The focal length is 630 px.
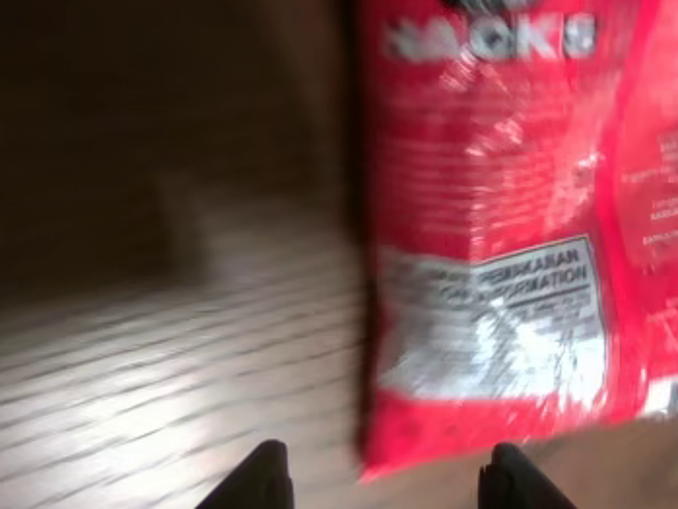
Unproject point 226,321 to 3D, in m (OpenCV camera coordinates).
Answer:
(-0.021, 0.013, 0.122)

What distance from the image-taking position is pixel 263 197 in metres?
0.118

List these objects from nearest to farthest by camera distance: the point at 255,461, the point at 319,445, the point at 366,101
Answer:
1. the point at 255,461
2. the point at 366,101
3. the point at 319,445

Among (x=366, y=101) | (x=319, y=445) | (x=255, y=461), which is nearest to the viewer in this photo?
(x=255, y=461)

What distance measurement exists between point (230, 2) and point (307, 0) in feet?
0.044

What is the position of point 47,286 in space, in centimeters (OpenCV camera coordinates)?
(-4.8, 0.5, 10.8)

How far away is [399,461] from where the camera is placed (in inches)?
5.22

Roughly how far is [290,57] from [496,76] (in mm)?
37

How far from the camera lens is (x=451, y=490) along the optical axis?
160mm

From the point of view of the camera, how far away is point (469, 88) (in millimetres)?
99

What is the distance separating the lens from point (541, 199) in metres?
0.109

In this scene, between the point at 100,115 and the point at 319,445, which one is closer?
the point at 100,115

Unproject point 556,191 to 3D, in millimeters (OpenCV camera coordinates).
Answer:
(39, -11, 109)

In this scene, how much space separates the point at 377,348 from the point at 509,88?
6.4 centimetres

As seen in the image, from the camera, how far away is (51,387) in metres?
0.114

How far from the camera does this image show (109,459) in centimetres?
12.2

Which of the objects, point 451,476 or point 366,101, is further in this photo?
point 451,476

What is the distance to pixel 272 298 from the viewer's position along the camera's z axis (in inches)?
4.91

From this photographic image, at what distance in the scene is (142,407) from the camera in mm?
121

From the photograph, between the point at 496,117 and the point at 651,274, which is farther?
the point at 651,274

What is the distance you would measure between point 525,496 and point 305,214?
6.7 cm

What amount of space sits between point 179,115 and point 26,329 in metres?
0.044

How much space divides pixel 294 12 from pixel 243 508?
80mm
